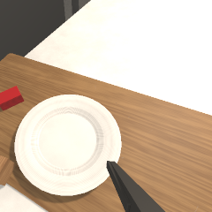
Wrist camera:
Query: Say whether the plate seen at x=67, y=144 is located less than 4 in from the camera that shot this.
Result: Nope.
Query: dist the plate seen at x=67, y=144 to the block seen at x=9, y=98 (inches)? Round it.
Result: ~6 in.
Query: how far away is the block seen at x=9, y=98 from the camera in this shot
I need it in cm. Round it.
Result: ~25 cm.
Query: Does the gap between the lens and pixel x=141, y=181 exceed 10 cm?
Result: Yep.
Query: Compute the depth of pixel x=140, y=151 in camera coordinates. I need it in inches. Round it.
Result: ~10 in.
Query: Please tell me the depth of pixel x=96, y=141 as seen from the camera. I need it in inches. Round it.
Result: ~10 in.
